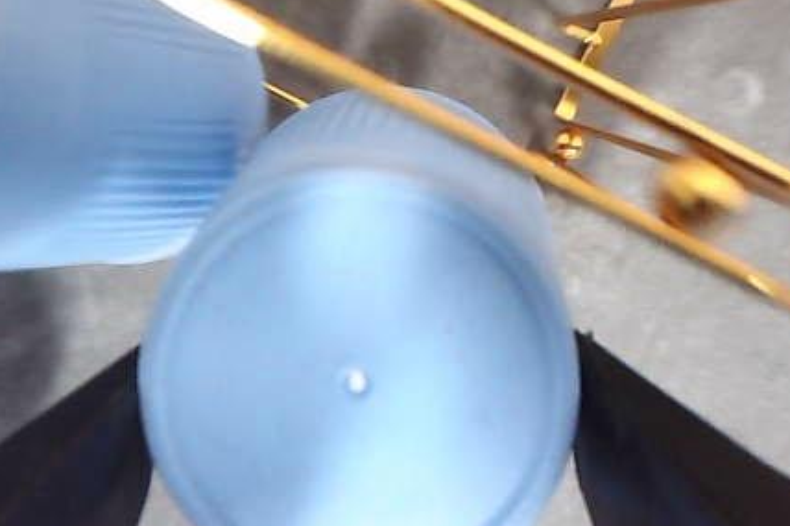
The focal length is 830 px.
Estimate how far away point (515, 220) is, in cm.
10.4
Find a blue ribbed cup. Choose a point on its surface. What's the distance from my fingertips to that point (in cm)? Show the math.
Where the fingertips would meet: at (366, 368), depth ≈ 12.3 cm
Blue ribbed cup: at (359, 373), depth ≈ 10.2 cm
Ahead = object depth - fingertip depth = 10.2 - 12.3 = -2.1 cm
Right of the fingertips ≈ -0.1 cm
Down from the fingertips ≈ -0.5 cm
Straight-line distance = √(ahead² + right² + down²) = √((-2.1)² + (-0.1)² + (-0.5)²) = 2.2 cm
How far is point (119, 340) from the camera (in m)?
0.273
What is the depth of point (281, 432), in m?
0.103
